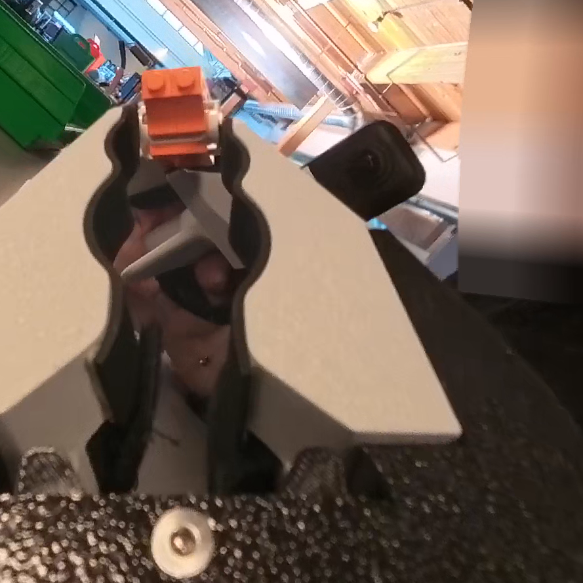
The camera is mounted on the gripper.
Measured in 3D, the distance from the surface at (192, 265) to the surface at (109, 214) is 15 cm.
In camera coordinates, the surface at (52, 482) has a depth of 6 cm.
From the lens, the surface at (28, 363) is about 7 cm away.
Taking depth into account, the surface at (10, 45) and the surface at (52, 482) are 58 cm apart.
